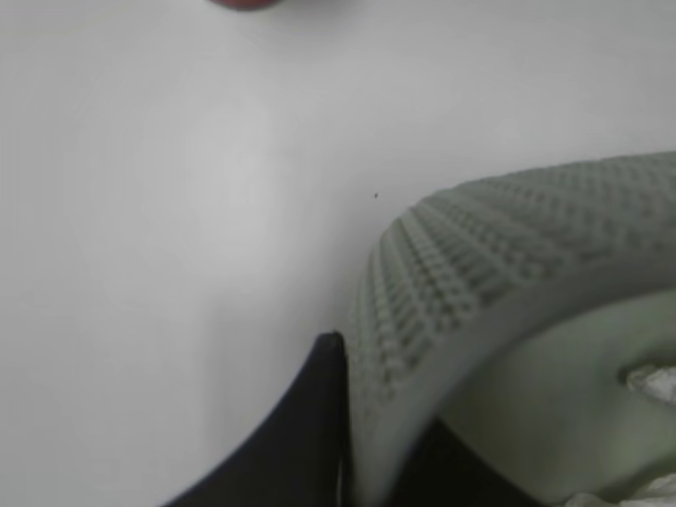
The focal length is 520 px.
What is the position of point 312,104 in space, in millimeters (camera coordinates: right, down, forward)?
(-12, -61, 239)

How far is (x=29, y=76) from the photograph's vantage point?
228 mm

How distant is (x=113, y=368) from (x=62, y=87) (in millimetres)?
128

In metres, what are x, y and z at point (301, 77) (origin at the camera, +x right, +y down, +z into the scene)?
(-0.017, -0.072, 0.238)

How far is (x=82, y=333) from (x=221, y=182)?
0.093 metres

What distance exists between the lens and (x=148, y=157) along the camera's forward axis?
0.235 metres

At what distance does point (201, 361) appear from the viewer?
24.4 cm

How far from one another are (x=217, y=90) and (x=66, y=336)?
0.131 metres

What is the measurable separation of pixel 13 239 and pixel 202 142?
0.307ft

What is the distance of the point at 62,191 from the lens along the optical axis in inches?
9.17

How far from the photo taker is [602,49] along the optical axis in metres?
0.246

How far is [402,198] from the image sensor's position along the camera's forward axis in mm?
246

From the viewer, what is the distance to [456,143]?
0.806 feet

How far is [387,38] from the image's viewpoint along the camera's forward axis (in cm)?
23.9
